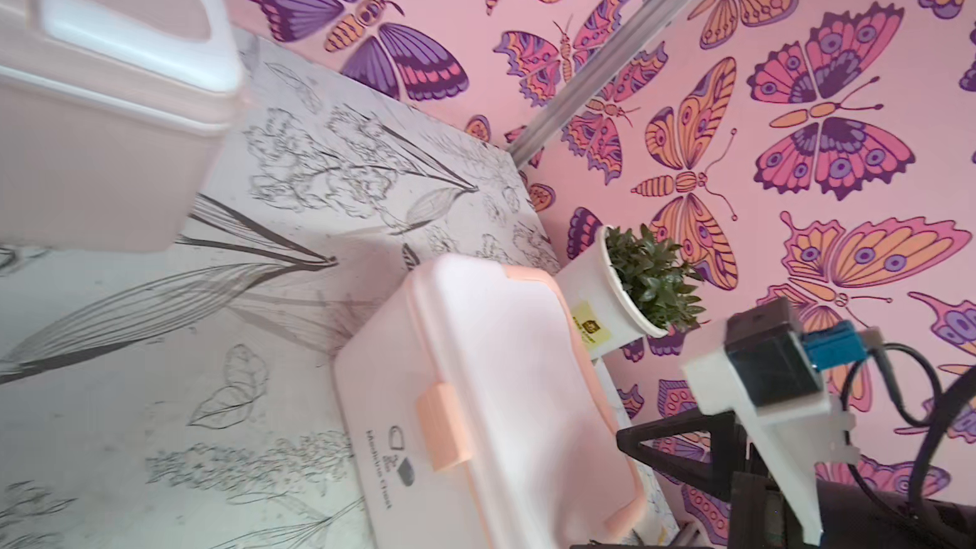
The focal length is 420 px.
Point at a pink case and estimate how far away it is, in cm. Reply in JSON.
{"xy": [499, 477], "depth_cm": 23.8}
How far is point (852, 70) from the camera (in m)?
0.557
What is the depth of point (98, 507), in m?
0.227
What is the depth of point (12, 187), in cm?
21.4
